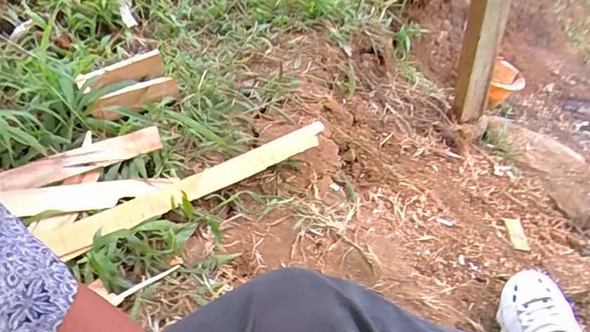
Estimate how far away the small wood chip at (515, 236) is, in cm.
96.8
